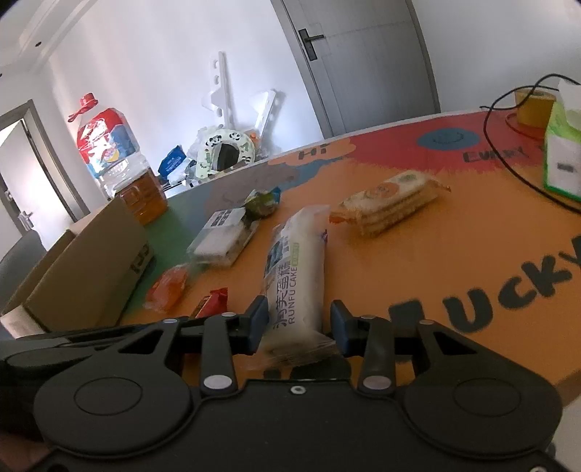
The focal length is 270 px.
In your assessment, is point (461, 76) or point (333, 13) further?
point (333, 13)

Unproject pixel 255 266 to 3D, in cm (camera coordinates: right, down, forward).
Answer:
(-3.9, 2.4, 24.3)

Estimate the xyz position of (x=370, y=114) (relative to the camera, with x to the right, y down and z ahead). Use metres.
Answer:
(0.491, -0.846, 1.661)

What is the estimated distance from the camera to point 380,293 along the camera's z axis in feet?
0.56

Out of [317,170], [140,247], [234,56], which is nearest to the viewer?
[140,247]

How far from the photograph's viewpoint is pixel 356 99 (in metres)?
1.60

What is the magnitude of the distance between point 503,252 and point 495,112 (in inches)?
14.23

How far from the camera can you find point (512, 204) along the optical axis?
0.591ft

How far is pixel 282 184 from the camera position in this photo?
367mm

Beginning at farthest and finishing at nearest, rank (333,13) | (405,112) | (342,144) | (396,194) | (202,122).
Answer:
(202,122) → (405,112) → (333,13) → (342,144) → (396,194)

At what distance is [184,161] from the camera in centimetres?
192.8

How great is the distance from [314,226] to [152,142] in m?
2.23

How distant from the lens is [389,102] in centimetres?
158.7

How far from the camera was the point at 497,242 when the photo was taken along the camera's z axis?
160mm

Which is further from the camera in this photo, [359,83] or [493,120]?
[359,83]

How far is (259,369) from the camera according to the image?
0.447 ft

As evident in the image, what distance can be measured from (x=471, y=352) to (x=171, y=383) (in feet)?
0.27

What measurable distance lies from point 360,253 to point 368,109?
1737mm

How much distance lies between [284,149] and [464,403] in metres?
1.95

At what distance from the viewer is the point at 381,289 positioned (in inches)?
6.81

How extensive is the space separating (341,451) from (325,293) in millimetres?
152

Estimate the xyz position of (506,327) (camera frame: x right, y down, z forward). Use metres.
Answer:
(0.117, 0.049, 0.113)
